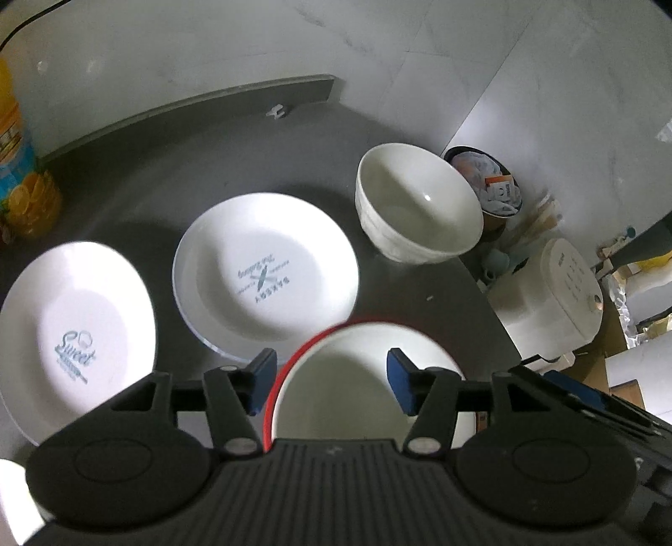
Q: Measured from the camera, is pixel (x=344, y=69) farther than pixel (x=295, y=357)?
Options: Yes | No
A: Yes
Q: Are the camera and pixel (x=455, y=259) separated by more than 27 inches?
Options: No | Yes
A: No
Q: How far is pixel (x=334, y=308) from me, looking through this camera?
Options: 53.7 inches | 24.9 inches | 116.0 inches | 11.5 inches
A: 11.5 inches
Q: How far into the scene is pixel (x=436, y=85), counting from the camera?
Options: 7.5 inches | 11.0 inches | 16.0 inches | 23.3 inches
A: 23.3 inches
